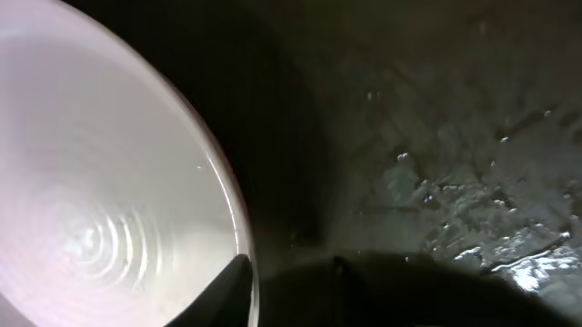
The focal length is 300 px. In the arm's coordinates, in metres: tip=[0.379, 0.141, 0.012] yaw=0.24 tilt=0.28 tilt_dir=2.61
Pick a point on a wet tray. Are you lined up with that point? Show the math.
Wet tray: at (436, 136)
Spot straight below the gripper: (297, 244)
Offset right in the picture ≈ 0.044 m
Offset up in the picture ≈ 0.042 m
Picture right, in the arm's axes = (cos(yaw), sin(yaw)) = (cos(0.24), sin(0.24)) = (0.971, 0.238)
Picture up, in the arm's axes = (-sin(yaw), cos(yaw)) = (-0.238, 0.971)
Move = offset right · picture right + offset up · picture up = 0.044 · (0.971, 0.238) + 0.042 · (-0.238, 0.971) = (0.033, 0.051) m
New position = tip + move = (0.379, 0.141) + (0.033, 0.051) = (0.412, 0.192) m
Length of the move = √(0.033² + 0.051²) = 0.061 m
Lined up (within 0.02 m)? 0.061 ≥ 0.02, so no
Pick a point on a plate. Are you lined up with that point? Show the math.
Plate: at (100, 173)
Spot straight below the gripper: (297, 244)
Offset right in the picture ≈ -0.083 m
Offset up in the picture ≈ 0.022 m
Picture right, in the arm's axes = (cos(yaw), sin(yaw)) = (cos(0.24), sin(0.24)) = (0.971, 0.238)
Picture up, in the arm's axes = (-sin(yaw), cos(yaw)) = (-0.238, 0.971)
Move = offset right · picture right + offset up · picture up = -0.083 · (0.971, 0.238) + 0.022 · (-0.238, 0.971) = (-0.086, 0.002) m
New position = tip + move = (0.379, 0.141) + (-0.086, 0.002) = (0.293, 0.143) m
Length of the move = √((-0.086)² + 0.002²) = 0.086 m
Lined up (within 0.02 m)? 0.086 ≥ 0.02, so no
